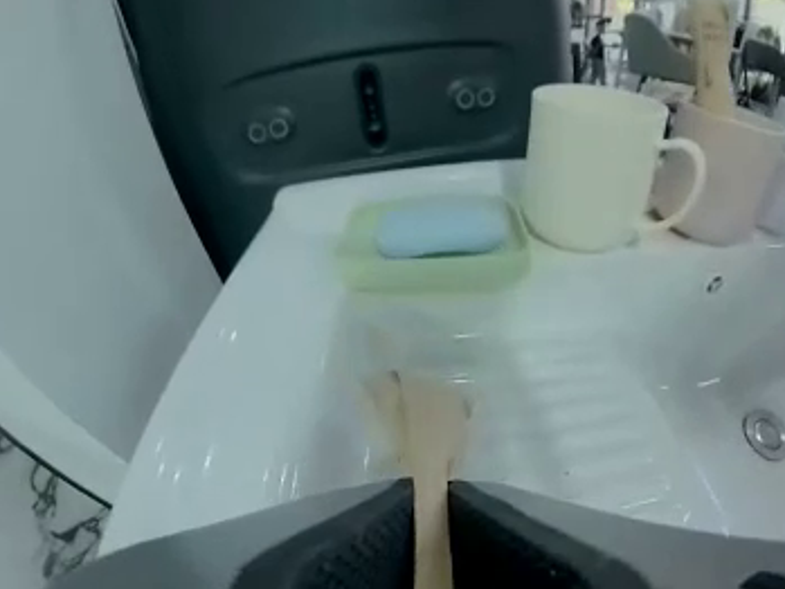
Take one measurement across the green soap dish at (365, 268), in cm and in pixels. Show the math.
Physical size ~ 12.0 cm
Edges: (338, 247), (526, 240)
Size in pixels = sqrt((526 - 338)**2 + (247 - 240)**2) = 188 px
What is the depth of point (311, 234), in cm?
22.3
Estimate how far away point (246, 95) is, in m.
0.300
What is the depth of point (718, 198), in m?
0.188
